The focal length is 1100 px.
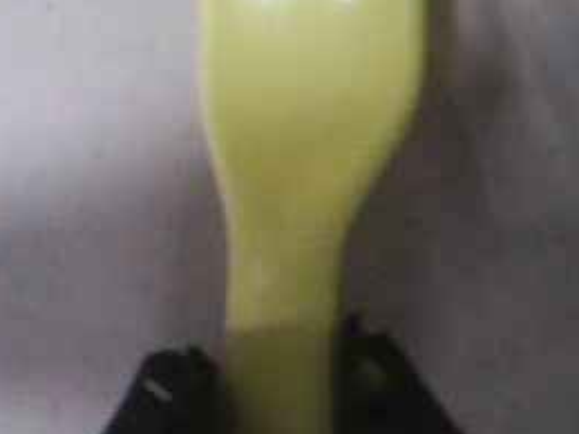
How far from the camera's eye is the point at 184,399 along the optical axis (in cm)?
10.1

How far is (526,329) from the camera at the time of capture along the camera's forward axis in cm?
12.6

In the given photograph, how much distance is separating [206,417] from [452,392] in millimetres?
37

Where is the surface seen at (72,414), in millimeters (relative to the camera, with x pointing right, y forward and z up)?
(-26, 135, -24)

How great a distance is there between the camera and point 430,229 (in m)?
0.123

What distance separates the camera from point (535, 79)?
0.390 ft

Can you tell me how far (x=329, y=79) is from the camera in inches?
4.43

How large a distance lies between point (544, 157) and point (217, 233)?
0.038 meters

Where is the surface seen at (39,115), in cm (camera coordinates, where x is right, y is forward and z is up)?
(-2.9, 12.7, 1.2)

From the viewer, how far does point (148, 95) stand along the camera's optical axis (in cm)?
12.6

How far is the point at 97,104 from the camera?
4.99 inches

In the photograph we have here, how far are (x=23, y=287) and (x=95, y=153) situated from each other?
1.9 centimetres

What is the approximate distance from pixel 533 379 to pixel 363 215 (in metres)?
0.027

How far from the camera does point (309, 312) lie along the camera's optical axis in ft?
0.375

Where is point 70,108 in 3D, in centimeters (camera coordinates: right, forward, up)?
(-2.6, 12.7, 1.3)

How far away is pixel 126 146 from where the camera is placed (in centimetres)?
12.8

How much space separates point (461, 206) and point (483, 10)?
22 millimetres
